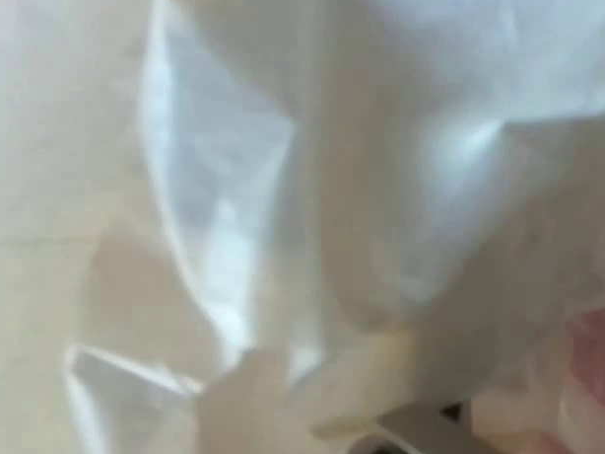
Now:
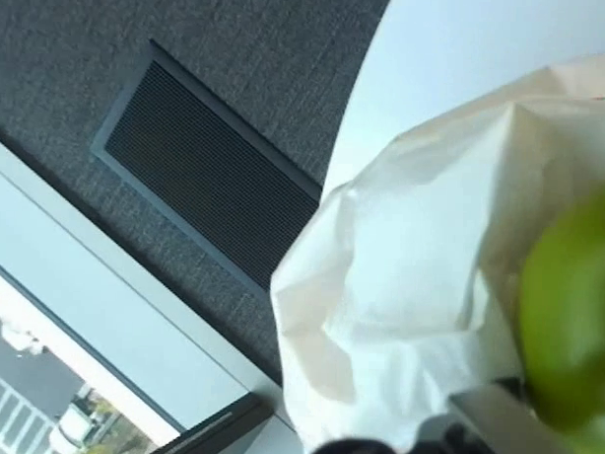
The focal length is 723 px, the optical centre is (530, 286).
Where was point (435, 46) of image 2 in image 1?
out of view
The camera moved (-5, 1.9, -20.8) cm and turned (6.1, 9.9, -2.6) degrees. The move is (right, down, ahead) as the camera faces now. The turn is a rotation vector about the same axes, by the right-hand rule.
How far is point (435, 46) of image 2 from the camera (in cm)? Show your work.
In image 1: out of view, so can't triangulate
Estimated depth: about 39.1 cm
